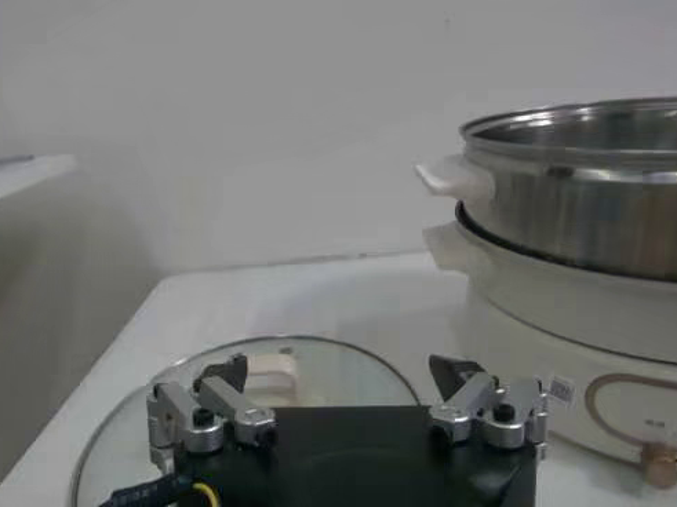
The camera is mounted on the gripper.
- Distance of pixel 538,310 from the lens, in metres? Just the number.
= 0.319
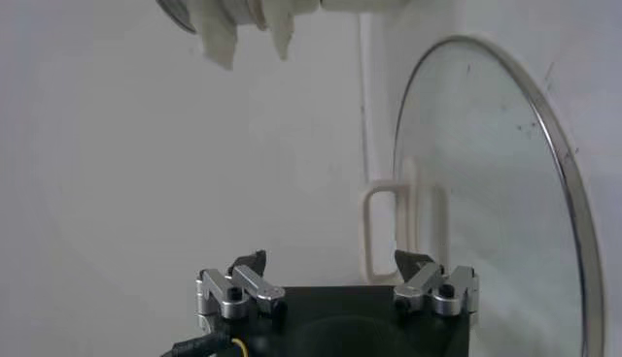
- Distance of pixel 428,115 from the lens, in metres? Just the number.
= 0.288
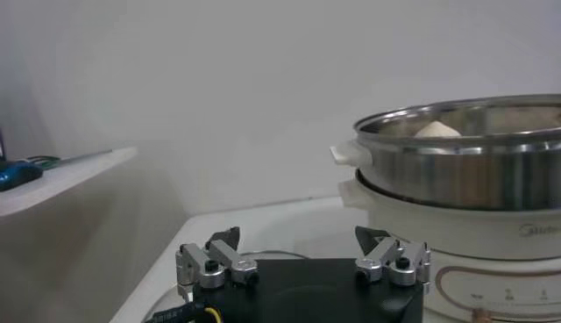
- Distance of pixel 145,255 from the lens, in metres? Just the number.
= 0.800
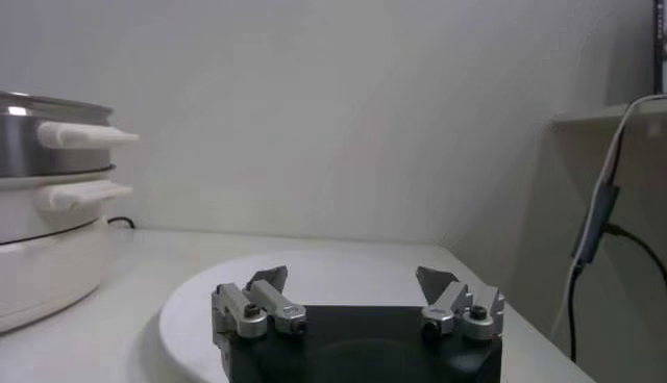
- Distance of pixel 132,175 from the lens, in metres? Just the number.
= 0.676
